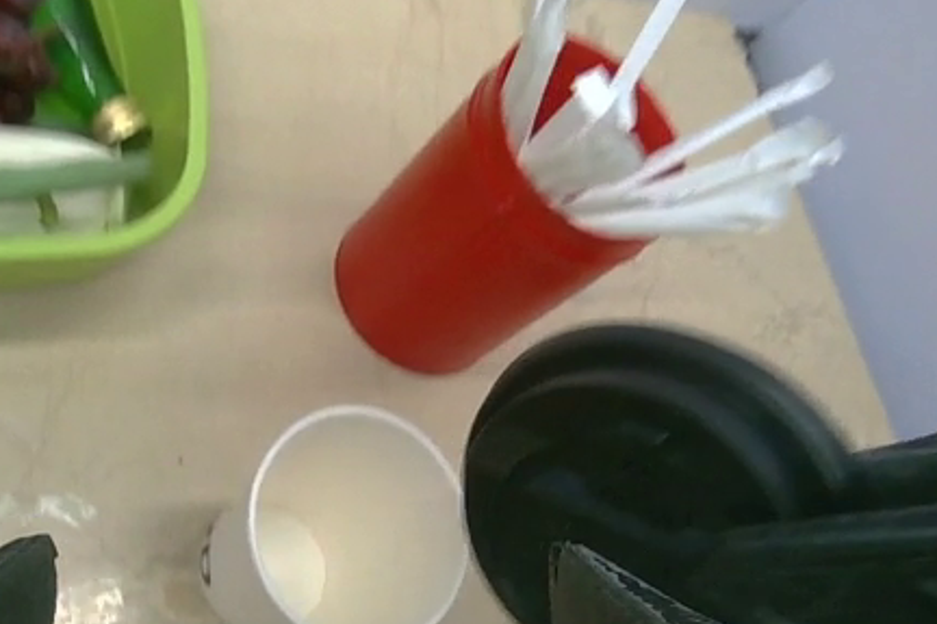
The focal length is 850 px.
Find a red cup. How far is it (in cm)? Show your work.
Pixel: (458, 256)
Endpoints: (412, 158), (528, 323)
Size in the image = sqrt((528 - 412)**2 + (323 - 158)**2) = 202 px
True size ~ 9.6 cm
Distance from the camera = focal length * true size / size in the image = 850 * 9.6 / 202 = 40.4 cm
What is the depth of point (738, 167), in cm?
34.0
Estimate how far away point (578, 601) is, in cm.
13.2
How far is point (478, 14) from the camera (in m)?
0.59
